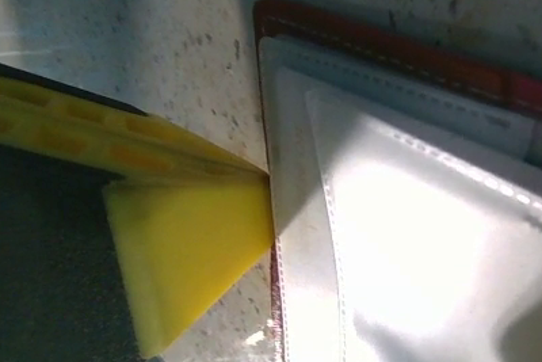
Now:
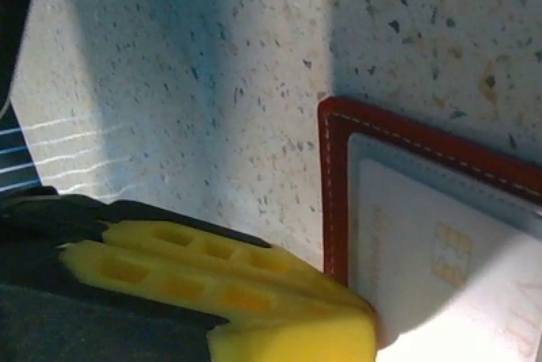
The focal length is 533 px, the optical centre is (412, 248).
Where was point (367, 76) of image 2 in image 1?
out of view
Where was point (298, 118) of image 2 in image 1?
[196, 7]
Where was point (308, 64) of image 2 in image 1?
out of view
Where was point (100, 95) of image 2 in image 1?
out of view
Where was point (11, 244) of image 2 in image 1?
out of view
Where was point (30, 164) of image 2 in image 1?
out of view
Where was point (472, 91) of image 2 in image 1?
out of view
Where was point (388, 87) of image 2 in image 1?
out of view
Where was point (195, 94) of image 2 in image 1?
out of view
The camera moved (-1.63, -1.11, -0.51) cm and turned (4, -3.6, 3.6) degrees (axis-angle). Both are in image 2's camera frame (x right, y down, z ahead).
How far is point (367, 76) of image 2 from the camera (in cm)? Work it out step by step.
Same point in image 1: out of view, so can't triangulate
Depth ≈ 10.6 cm
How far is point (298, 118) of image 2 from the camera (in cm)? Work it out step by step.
Same point in image 1: (196, 7)
Lens distortion: small
With the camera's turn undone = (196, 7) rotated by (-4, 3.6, -3.6) degrees = (227, 68)
Disparity in x = 227 − 298 = -71 px
Pixels from centre = 227 − 412 = -185 px
Depth = (focal length × move right − pixels from centre × move ahead) / disparity = (533 × (-1.63) − (-185) × (-0.51)) / (-71) = (-868.79 − 94.35) / (-71) = -963.14 / (-71) = 13.6 cm
